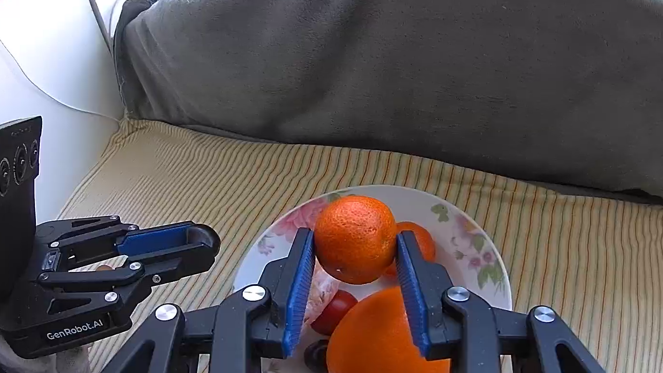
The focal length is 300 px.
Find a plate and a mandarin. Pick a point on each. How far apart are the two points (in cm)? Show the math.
Plate: at (488, 257), depth ~ 16.6 cm
Mandarin: at (354, 238), depth ~ 10.6 cm
Difference in the image plane ~ 9.2 cm
Depth difference = 16.6 - 10.6 = 6.0 cm
Total distance = sqrt(difference in the image plane**2 + depth difference**2) = sqrt(9.2**2 + 6.0**2) = 11.0 cm
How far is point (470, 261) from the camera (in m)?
0.174
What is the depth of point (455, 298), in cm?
7.5
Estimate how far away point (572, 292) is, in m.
0.152
